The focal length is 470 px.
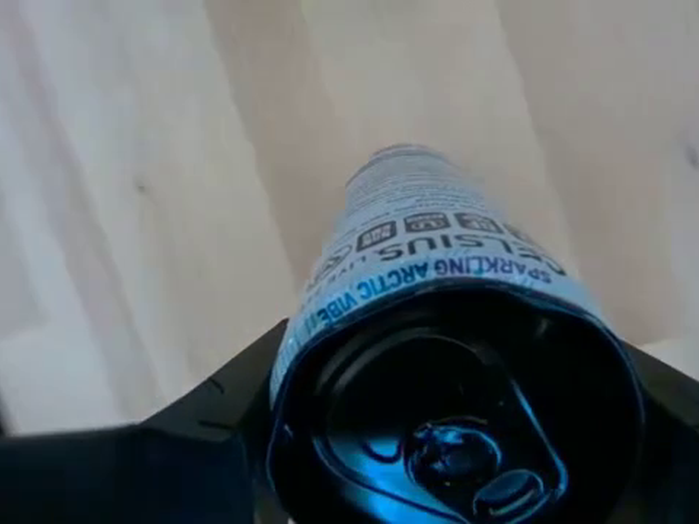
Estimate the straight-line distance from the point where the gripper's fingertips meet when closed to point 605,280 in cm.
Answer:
16.0

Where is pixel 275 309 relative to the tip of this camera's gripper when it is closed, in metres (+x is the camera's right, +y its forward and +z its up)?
(-0.059, 0.148, -0.006)

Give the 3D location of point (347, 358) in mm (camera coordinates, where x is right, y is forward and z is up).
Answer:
(0, 67, -14)

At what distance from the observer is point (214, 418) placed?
6.4 centimetres

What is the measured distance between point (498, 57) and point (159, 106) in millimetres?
177

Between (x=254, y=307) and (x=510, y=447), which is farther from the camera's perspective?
(x=254, y=307)

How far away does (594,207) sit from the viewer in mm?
224

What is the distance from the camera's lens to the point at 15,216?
279 millimetres

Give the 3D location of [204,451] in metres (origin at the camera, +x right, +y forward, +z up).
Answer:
(-0.016, 0.055, -0.022)

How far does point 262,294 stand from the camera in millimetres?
257

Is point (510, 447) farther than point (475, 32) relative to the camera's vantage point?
No

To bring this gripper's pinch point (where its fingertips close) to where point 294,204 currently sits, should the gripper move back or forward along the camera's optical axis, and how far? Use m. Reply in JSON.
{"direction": "forward", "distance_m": 0.143}

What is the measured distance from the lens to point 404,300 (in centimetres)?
6.3

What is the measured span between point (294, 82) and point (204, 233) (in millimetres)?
92

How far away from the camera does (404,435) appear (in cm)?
6.8

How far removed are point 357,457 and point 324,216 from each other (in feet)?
0.612

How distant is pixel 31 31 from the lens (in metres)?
0.269

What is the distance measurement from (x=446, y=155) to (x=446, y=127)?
0.014m

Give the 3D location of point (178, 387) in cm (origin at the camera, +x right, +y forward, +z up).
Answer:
(-9.3, 26.9, -6.9)

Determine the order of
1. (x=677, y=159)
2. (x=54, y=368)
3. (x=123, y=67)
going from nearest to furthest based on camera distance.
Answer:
(x=677, y=159)
(x=123, y=67)
(x=54, y=368)

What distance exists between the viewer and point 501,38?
8.90 inches

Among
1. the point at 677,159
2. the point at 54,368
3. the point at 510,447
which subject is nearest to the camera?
the point at 510,447

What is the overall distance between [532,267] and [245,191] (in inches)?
8.15

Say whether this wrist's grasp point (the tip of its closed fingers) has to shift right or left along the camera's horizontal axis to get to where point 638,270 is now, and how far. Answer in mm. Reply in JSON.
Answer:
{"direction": "right", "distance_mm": 123}

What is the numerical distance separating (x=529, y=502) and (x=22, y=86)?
1.038ft

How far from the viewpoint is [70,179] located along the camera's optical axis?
271mm

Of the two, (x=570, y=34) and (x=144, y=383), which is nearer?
(x=570, y=34)
